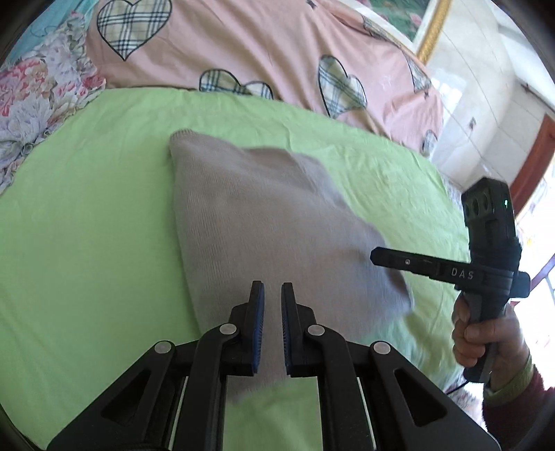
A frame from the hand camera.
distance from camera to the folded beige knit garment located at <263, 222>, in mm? 183
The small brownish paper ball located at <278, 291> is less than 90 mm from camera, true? small brownish paper ball not found
